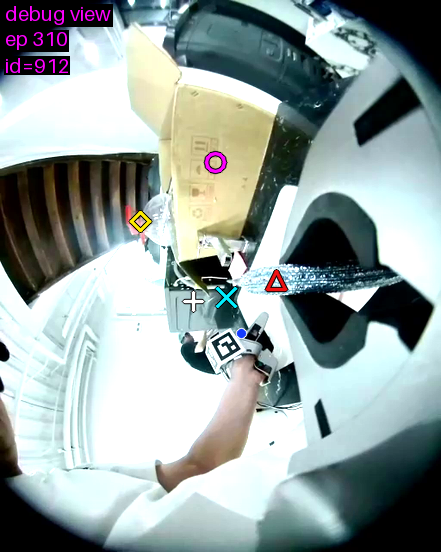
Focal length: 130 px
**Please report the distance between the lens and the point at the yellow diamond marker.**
513 mm.

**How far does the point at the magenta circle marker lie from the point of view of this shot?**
284 mm.

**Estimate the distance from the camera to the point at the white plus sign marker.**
825 mm.

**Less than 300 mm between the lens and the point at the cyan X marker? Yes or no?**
No.

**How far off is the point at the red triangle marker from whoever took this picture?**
86 mm.

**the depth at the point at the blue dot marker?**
470 mm.

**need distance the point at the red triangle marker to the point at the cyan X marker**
539 mm.

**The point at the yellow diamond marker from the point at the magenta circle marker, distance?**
419 mm.

